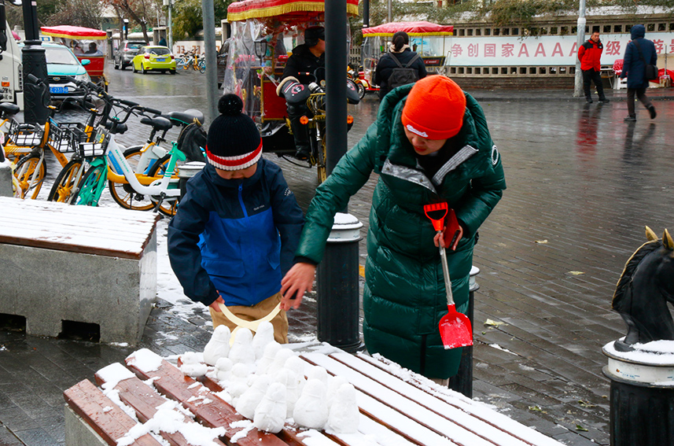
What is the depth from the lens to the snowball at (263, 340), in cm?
265.4
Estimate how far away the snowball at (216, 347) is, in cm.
264.8
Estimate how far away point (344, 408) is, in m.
2.223
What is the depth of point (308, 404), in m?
2.223
